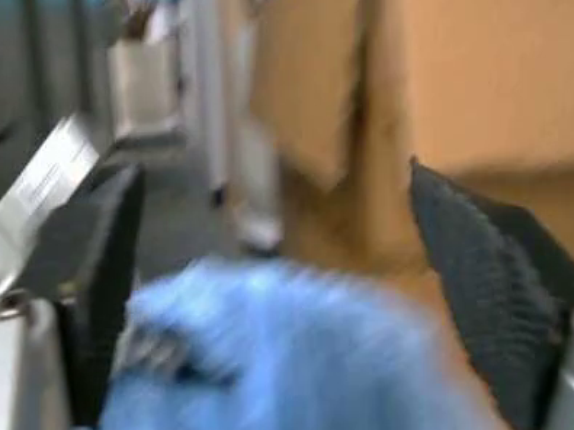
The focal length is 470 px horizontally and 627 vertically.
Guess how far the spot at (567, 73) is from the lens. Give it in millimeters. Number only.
481
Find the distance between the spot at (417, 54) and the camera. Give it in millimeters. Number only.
453
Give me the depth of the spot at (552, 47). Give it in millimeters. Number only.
482
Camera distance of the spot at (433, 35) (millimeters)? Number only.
458
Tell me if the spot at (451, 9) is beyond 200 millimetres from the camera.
yes
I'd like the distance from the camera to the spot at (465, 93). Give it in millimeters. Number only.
460
